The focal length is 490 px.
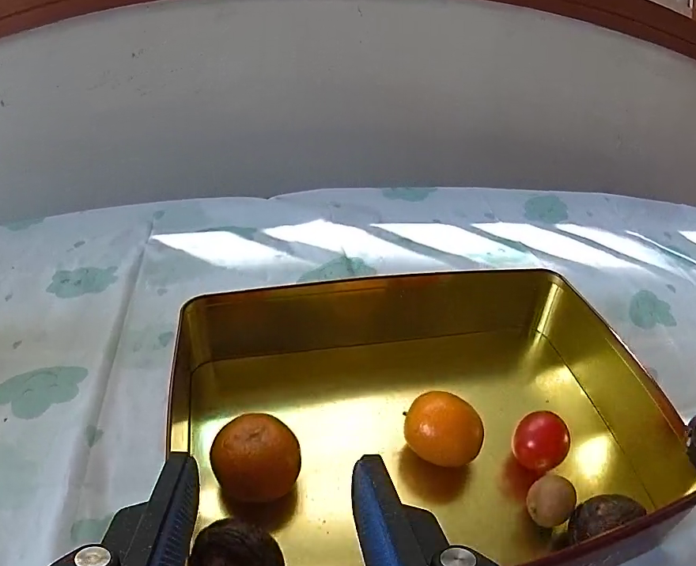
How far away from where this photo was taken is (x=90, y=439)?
22.3 centimetres

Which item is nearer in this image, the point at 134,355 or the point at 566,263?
the point at 134,355

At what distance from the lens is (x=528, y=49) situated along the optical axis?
570 millimetres

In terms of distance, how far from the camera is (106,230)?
1.375 feet

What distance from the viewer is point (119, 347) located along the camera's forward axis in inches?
11.35

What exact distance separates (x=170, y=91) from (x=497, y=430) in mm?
515

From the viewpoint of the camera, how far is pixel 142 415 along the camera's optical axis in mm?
242

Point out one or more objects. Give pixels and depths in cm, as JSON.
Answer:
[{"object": "red tomato", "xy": [542, 441], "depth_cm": 21.5}, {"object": "small tan fruit", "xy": [552, 500], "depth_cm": 18.9}, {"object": "gold-lined tin", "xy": [353, 290], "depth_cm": 27.6}]

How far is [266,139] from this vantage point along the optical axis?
1.927 ft

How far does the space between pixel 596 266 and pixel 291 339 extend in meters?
0.299

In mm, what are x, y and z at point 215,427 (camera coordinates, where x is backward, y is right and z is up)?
(-240, -69, -75)

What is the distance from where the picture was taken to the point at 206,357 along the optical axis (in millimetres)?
271

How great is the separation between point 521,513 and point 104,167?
0.595 metres

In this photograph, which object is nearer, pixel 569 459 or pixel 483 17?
pixel 569 459

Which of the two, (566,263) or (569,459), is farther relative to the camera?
(566,263)

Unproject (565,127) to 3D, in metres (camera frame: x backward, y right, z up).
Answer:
(-0.636, 0.322, 0.229)

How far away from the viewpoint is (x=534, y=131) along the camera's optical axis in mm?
633

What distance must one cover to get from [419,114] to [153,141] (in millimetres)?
338
